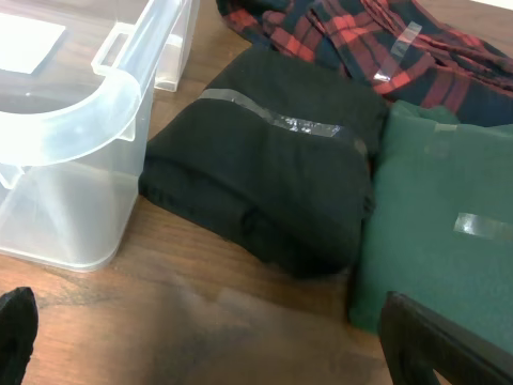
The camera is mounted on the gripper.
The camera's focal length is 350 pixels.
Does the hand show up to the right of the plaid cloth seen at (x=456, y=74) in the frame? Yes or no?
No.
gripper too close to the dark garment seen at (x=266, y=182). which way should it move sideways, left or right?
left
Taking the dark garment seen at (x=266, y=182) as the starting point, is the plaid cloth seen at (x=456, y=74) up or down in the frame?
up
